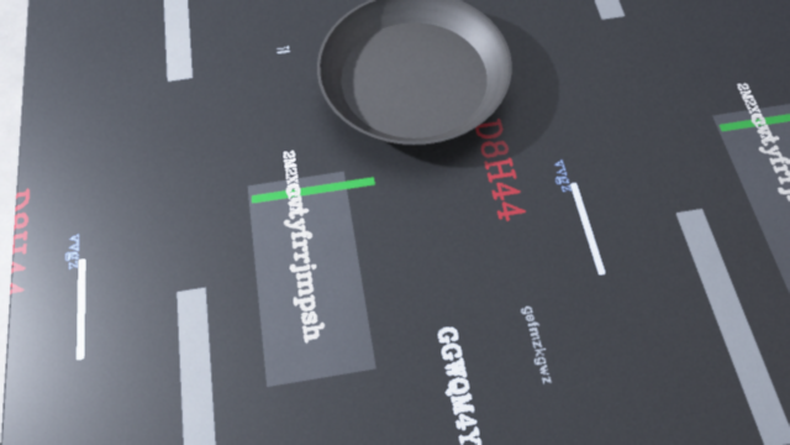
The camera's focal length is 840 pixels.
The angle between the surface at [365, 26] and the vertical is 47°.
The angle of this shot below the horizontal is 61°.
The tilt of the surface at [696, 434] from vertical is 90°.
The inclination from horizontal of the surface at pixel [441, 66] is 0°.
